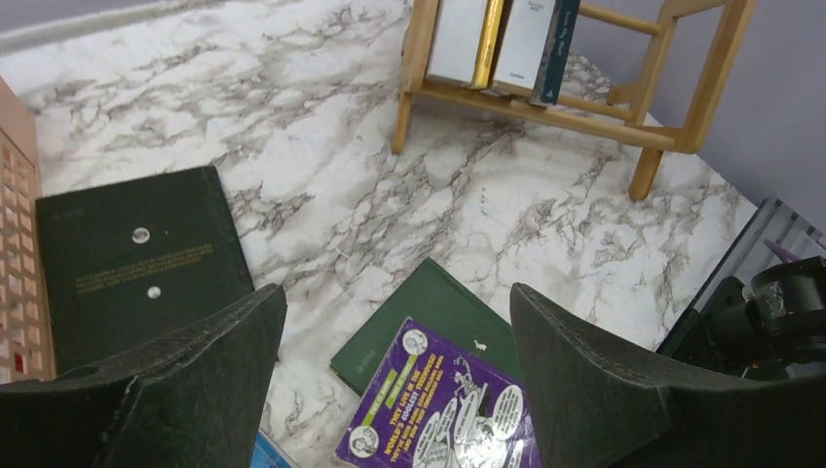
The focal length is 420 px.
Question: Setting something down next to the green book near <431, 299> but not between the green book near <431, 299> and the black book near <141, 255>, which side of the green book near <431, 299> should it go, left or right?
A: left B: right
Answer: B

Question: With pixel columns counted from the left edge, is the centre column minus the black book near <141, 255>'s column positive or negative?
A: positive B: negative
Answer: A

